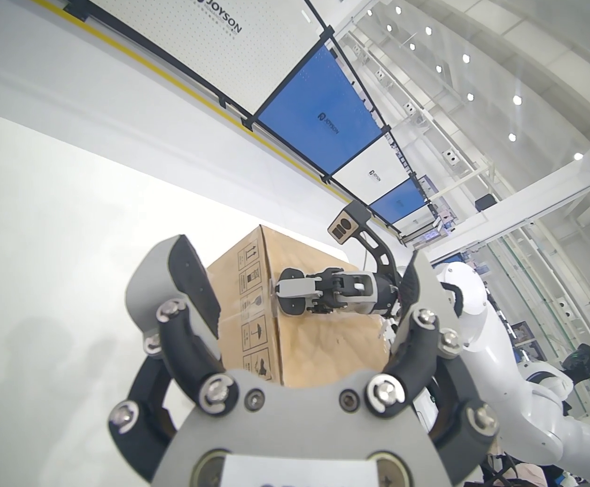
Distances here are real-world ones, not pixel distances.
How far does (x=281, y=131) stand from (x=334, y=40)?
1.006m

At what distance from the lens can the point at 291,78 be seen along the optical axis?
83.88 inches

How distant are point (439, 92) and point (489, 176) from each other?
3.154 metres

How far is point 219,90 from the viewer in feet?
6.795

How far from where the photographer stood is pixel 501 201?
20.657ft

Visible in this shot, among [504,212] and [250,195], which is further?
[504,212]

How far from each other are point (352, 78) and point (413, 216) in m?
4.279

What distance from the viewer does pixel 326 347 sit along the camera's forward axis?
0.305 m

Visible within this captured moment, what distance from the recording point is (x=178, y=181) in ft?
4.540

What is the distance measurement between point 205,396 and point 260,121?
9.091ft

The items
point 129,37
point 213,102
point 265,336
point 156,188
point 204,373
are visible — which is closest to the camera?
point 204,373

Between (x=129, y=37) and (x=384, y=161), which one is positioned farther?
(x=384, y=161)

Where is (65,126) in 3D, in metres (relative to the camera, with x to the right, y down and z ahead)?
(-1.088, -0.554, 1.007)

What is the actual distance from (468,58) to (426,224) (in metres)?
5.451

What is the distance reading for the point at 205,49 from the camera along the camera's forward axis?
5.769 ft

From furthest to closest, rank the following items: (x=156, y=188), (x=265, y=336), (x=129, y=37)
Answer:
(x=129, y=37) > (x=156, y=188) > (x=265, y=336)

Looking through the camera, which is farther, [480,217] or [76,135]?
[480,217]

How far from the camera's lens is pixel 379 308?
0.280 m

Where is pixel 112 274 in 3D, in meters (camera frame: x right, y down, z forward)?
(-0.256, 0.044, 0.311)

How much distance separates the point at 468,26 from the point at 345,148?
7.472m

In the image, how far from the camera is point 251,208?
71.69 inches

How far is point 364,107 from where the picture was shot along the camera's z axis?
2.621 meters

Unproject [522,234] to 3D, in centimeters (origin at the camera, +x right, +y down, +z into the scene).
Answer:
(769.8, -29.1, 695.4)
